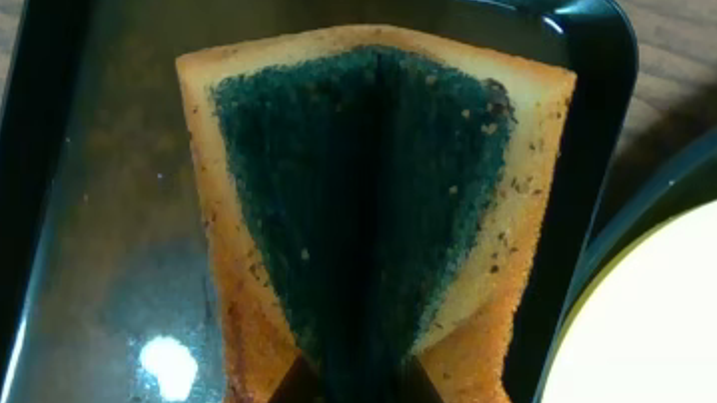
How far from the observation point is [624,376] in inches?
10.14

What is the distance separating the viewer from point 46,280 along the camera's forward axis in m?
0.235

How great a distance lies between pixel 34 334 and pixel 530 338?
178mm

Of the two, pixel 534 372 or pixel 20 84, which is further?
pixel 534 372

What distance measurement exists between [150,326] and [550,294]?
0.144 meters

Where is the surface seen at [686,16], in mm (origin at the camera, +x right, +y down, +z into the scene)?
(125, -70, 242)

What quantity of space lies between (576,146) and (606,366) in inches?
3.52

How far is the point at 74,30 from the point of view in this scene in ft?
0.700

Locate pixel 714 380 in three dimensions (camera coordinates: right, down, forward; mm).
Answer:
(141, 71, 263)

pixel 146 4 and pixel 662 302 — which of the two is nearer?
pixel 146 4

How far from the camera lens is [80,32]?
216mm

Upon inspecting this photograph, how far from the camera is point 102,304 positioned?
238 mm

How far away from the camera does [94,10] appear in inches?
8.53

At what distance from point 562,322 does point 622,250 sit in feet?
0.124

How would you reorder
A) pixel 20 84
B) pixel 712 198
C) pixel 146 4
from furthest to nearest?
pixel 712 198
pixel 146 4
pixel 20 84

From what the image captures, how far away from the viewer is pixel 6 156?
196 mm

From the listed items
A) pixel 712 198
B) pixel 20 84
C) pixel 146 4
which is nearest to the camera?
pixel 20 84

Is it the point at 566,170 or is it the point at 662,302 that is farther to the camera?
the point at 662,302

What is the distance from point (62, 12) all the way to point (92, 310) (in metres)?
0.106

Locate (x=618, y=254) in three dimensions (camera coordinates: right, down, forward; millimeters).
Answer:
(96, 19, 242)

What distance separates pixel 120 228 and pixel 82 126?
0.126 ft

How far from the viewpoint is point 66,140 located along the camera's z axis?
0.739 feet

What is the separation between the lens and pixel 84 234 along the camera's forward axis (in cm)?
23.3
